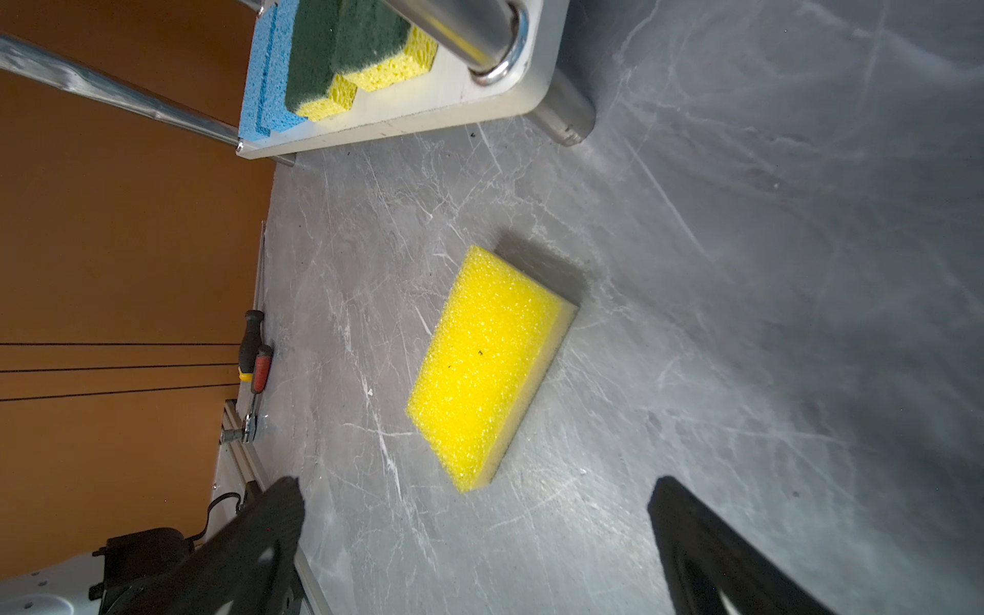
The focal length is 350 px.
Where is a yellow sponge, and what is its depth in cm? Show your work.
Location: (504, 323)
Edges: (435, 452), (525, 275)
Size in the image = √((525 - 435)² + (452 - 275)²) = 199 px
Physical size ≈ 11.1 cm
Depth = focal length · physical size / size in the image = 350 · 11.1 / 199 = 19.5 cm
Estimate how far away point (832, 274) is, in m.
0.115
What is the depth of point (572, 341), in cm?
17.7
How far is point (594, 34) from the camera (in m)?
0.185
